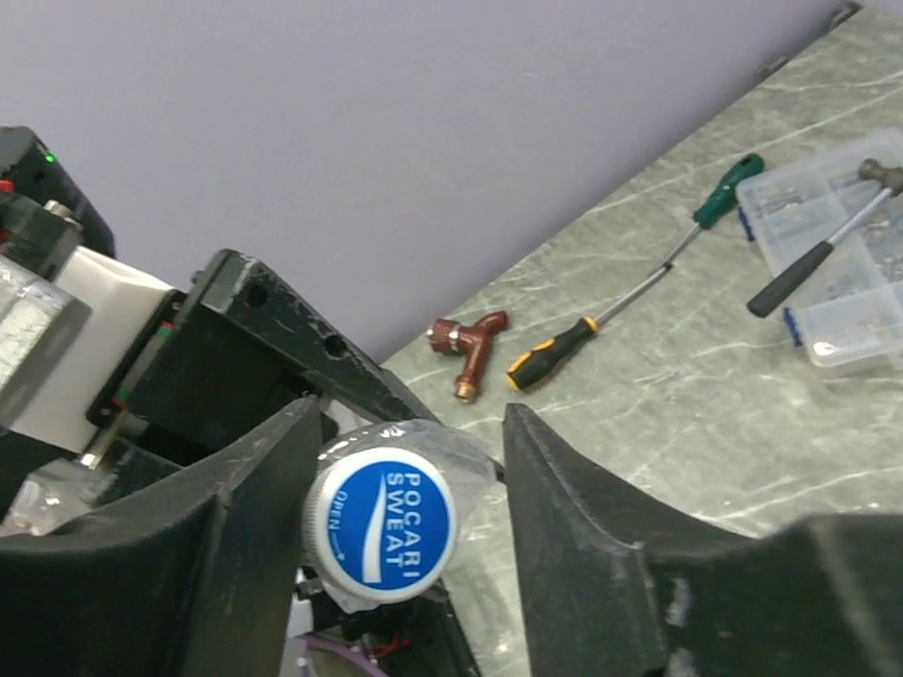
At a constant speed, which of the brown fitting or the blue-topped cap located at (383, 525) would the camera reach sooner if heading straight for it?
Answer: the blue-topped cap
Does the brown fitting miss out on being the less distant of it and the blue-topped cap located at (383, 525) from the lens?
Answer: yes
